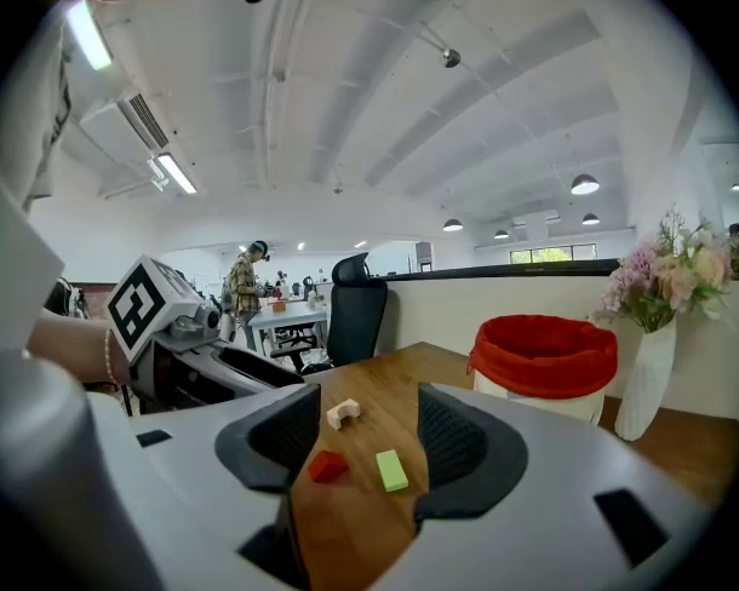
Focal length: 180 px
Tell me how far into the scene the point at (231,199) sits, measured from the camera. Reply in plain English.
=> Around 3.38 metres.
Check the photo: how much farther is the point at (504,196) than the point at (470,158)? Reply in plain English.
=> Looks like 1.01 metres.
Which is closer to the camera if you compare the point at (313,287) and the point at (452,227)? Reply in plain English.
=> The point at (313,287), I think.
